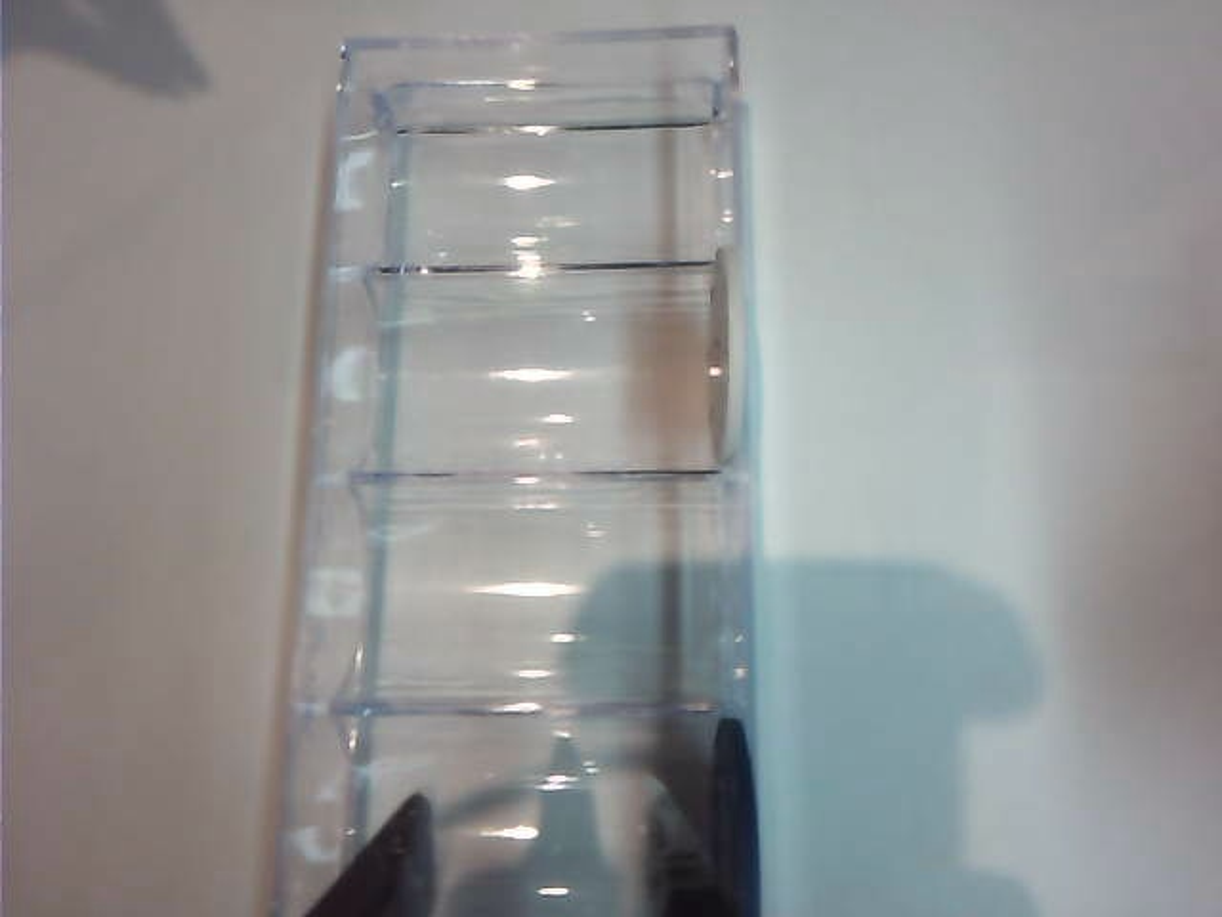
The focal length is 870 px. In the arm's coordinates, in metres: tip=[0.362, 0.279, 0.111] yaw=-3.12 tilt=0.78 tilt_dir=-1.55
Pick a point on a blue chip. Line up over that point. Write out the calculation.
Blue chip: at (730, 824)
Spot straight below the gripper: (573, 740)
Offset right in the image ≈ 0.026 m
Offset up in the image ≈ -0.010 m
Image right, in the arm's axes = (cos(yaw), sin(yaw)) = (cos(-3.12), sin(-3.12)) = (-1.000, -0.022)
Image up, in the arm's axes = (-sin(yaw), cos(yaw)) = (0.022, -1.000)
Move = offset right × image right + offset up × image up = 0.026 × (-1.000, -0.022) + (-0.010) × (0.022, -1.000) = (-0.026, 0.009) m
Goal = tip + move = (0.362, 0.279) + (-0.026, 0.009) = (0.336, 0.288) m
Length of the move = √((-0.026)² + 0.009²) = 0.028 m
Lined up to begin with (within 0.02 m)? 0.028 ≥ 0.02, so no
